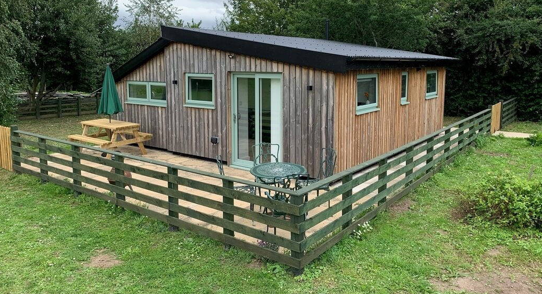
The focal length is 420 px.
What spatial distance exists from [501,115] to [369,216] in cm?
1052

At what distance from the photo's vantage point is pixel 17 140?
7971 millimetres

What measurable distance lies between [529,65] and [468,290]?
14.4 meters

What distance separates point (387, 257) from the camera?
456 cm

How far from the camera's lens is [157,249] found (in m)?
4.87

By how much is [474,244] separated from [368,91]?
408 centimetres

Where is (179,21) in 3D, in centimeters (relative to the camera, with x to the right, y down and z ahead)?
(-642, -879, 2934)

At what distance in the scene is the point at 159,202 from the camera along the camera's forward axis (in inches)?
214

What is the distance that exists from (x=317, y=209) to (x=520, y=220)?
258 centimetres

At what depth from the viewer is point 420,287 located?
3995 millimetres

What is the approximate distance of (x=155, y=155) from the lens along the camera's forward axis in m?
9.92

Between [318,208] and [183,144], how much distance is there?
480 cm

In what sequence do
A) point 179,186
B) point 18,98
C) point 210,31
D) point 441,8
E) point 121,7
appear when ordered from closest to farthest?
point 179,186 < point 210,31 < point 18,98 < point 441,8 < point 121,7

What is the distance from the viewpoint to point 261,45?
7.63 m

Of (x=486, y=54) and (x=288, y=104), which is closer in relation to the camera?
(x=288, y=104)

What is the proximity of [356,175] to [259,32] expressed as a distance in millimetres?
24956

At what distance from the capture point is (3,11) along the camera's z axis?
11055 mm

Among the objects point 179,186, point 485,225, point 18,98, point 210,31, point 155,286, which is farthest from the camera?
point 18,98

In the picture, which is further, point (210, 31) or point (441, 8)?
point (441, 8)

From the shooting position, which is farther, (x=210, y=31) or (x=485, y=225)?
(x=210, y=31)

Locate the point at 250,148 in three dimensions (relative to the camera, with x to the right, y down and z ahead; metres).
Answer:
(-0.43, 0.03, 8.67)

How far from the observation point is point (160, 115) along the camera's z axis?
10.3 meters

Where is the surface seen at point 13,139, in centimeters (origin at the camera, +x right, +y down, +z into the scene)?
(-497, -14, 802)
